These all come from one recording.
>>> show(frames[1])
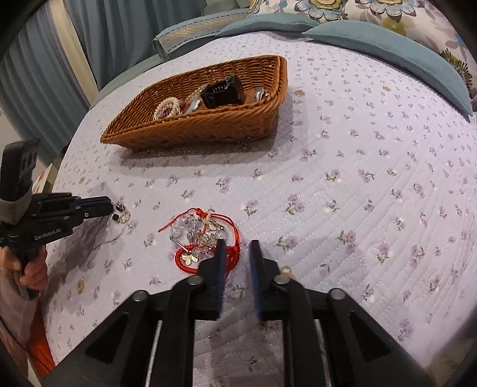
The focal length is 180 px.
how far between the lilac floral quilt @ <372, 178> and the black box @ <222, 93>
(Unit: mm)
About 206 mm
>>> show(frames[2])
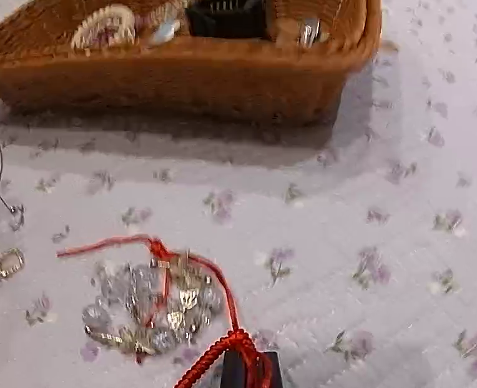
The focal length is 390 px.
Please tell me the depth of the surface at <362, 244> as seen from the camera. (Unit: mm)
About 153 mm
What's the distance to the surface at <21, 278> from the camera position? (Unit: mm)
About 156 mm
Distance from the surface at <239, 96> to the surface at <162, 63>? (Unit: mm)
About 45 mm
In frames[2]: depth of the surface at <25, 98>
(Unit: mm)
About 235 mm
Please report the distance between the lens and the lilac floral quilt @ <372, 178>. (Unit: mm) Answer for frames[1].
About 139 mm
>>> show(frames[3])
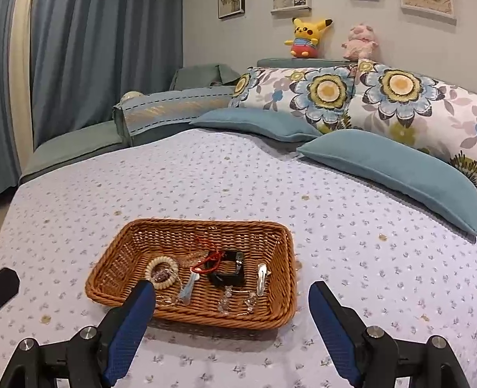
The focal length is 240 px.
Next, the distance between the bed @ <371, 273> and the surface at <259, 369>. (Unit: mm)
About 283 mm
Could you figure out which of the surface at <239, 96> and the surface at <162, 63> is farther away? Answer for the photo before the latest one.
The surface at <239, 96>
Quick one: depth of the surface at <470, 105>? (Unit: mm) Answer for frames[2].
About 226 mm
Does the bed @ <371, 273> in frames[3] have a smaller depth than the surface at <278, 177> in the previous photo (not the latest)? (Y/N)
N
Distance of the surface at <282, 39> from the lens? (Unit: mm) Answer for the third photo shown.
About 1312 mm
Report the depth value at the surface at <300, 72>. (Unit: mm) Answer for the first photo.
About 334 mm
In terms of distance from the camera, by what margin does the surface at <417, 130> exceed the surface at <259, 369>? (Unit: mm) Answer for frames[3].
About 406 mm
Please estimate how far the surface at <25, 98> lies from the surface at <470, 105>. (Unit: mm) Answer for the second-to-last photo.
About 306 mm
